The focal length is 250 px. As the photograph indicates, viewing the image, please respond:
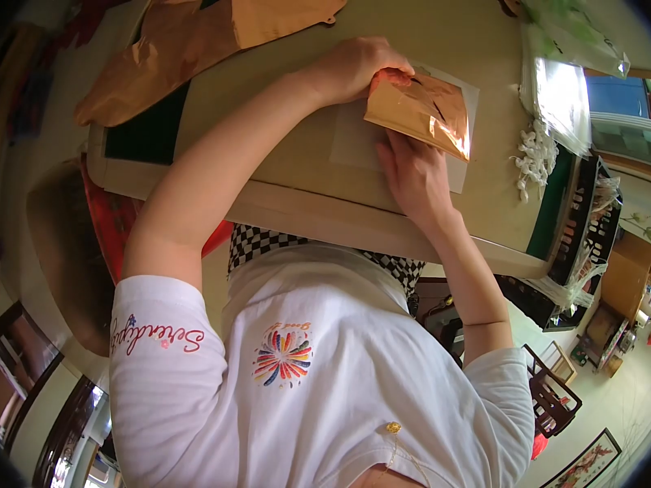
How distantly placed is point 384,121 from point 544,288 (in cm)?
55.8

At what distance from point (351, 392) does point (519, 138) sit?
439 mm

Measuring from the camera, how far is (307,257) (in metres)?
0.412

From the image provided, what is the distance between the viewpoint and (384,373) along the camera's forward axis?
0.221 m

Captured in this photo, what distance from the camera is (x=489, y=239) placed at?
352mm

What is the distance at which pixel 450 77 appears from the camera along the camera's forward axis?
25.8cm

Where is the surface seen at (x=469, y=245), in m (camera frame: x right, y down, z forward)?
(0.182, 0.002, 0.279)

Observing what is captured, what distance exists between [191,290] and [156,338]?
0.052 meters

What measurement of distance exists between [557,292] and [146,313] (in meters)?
0.717

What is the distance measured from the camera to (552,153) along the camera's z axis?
11.58 inches

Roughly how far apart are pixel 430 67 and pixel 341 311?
0.343m

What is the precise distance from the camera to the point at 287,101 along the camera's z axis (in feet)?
0.642

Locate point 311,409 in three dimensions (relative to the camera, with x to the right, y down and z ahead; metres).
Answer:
(-0.011, 0.136, 0.173)

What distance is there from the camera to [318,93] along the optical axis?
208 mm

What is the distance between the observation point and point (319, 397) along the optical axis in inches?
7.21

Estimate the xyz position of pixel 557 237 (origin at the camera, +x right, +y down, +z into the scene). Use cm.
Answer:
(51.9, -1.3, 37.6)

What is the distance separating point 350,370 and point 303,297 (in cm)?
10.3

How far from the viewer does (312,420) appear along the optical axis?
162mm
